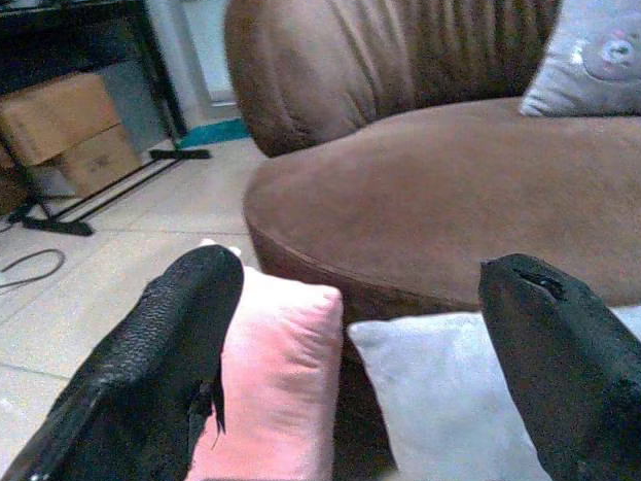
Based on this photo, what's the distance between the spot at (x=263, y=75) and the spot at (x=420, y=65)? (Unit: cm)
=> Around 30.2 cm
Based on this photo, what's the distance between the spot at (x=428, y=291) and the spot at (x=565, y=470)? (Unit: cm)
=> Around 32.5 cm
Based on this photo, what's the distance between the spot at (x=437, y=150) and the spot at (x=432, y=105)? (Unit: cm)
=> Around 32.4 cm
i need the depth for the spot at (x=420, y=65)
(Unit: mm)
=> Around 749 mm
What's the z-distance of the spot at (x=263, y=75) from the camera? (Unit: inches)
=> Around 24.4 in
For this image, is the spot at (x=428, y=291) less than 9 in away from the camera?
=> No
